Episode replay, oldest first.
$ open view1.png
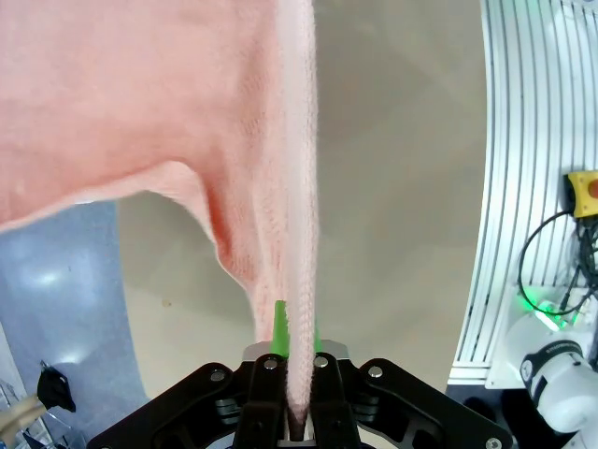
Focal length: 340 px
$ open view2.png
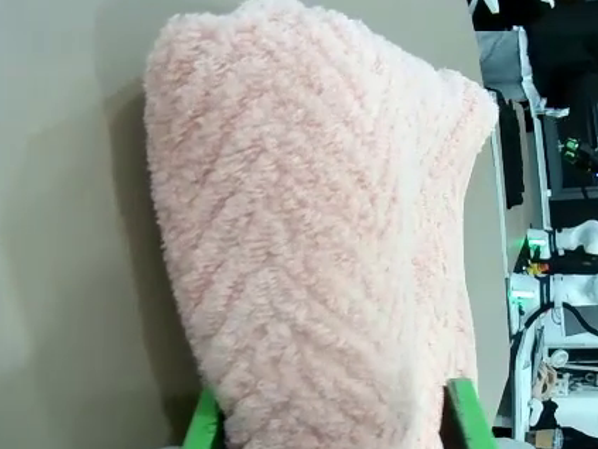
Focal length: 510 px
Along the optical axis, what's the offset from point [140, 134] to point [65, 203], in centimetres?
-2.4
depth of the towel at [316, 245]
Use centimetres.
11.7
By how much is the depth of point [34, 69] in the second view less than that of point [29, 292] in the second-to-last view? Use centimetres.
184.7
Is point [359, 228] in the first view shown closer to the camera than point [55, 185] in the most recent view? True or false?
false
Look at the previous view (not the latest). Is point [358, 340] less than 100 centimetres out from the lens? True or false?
true
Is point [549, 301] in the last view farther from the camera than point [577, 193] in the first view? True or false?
true
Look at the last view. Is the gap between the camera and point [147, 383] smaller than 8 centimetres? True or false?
false
